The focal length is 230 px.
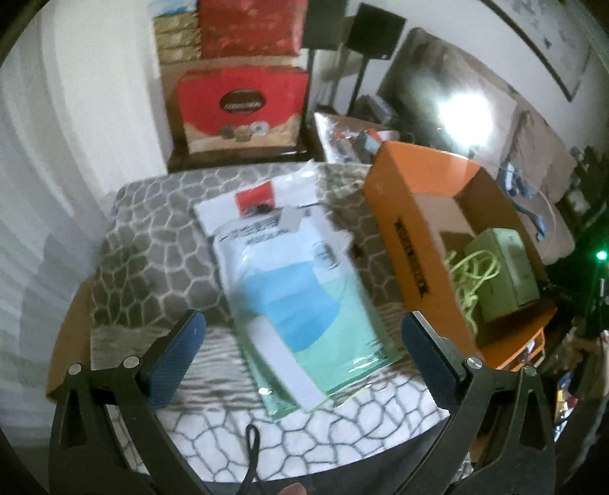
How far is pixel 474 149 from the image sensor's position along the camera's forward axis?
488 mm

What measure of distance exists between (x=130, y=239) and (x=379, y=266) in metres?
0.327

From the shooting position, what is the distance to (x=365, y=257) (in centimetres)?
28.9

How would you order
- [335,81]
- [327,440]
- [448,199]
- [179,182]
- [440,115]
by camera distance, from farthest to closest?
[335,81] → [440,115] → [448,199] → [179,182] → [327,440]

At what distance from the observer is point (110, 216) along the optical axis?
262 mm

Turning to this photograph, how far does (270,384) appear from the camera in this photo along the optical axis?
19.3cm

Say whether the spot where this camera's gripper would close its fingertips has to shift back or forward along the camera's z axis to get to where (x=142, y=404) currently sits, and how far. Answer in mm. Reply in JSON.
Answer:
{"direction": "back", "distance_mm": 86}

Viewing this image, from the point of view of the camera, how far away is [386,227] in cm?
29.0

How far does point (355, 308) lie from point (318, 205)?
134mm

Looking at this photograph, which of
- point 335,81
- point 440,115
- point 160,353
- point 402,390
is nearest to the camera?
point 160,353

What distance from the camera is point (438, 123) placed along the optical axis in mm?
592

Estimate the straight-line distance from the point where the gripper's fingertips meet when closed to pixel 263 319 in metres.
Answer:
0.078

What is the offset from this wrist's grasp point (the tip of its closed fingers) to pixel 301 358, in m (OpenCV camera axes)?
(0.000, 0.069, 0.069)

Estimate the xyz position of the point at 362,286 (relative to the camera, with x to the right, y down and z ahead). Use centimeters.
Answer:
(6.6, 4.5, 25.0)

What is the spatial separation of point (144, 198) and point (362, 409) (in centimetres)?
38.7

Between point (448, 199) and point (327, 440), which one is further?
point (448, 199)

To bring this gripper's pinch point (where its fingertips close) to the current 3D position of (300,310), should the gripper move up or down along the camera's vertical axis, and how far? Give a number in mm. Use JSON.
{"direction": "down", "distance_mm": 28}

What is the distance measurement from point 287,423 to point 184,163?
2.167ft

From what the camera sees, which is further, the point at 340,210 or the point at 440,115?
the point at 440,115

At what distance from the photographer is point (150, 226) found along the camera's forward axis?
26.5 cm

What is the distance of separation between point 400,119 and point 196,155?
785 millimetres

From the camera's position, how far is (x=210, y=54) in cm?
43.1

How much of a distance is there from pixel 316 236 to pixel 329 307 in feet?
0.274

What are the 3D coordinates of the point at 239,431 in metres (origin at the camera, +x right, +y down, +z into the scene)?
(-0.059, 0.175, 0.165)

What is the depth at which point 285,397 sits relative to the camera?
18.7cm

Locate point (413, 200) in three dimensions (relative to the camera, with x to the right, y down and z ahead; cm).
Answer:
(11.6, -4.8, 22.4)

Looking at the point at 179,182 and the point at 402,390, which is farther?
the point at 179,182
